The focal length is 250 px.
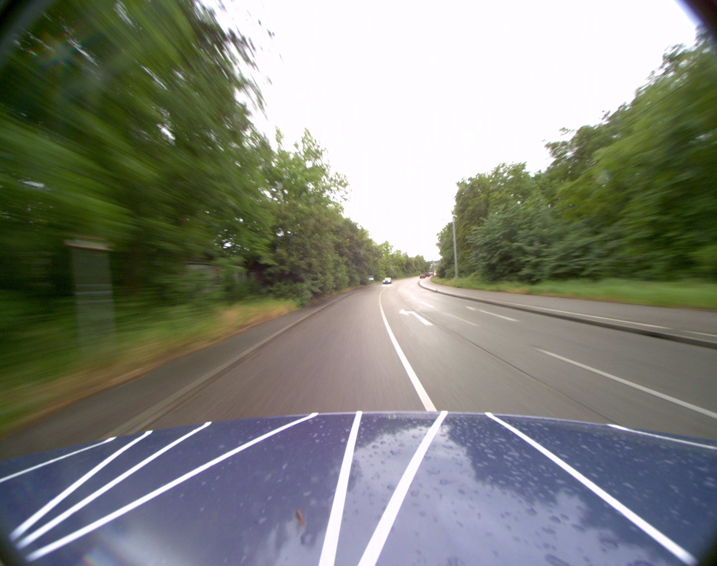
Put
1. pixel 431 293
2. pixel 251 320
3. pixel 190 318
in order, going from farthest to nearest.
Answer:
pixel 431 293, pixel 251 320, pixel 190 318

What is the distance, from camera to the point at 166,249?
6.47 metres

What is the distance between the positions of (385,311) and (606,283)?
11.4 m

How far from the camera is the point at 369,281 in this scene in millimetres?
57382

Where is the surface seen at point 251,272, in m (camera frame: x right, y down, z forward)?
(-7.45, -0.91, 17.27)

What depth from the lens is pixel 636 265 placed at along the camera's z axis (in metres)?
14.5

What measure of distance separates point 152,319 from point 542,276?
2085 cm

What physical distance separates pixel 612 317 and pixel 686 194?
8.70 meters

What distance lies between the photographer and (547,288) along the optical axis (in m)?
14.3

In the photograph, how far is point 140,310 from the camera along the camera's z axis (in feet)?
19.0

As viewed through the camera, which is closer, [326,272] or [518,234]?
[326,272]

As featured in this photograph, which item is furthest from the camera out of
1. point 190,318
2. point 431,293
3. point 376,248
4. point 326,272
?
point 376,248

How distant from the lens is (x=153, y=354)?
4.82 m

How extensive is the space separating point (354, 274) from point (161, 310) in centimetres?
3012

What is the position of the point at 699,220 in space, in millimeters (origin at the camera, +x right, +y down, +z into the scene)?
(15305, -2935, 11338)

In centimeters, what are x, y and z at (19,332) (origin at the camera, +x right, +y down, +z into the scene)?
(-451, 62, 334)

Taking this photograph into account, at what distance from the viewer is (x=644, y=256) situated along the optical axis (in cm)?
1300

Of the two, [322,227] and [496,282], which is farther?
[496,282]

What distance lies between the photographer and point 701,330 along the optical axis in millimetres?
5907

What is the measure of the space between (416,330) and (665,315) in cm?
737

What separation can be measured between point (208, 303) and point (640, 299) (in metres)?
15.1

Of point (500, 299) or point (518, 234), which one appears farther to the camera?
point (518, 234)

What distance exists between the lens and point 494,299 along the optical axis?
50.2ft
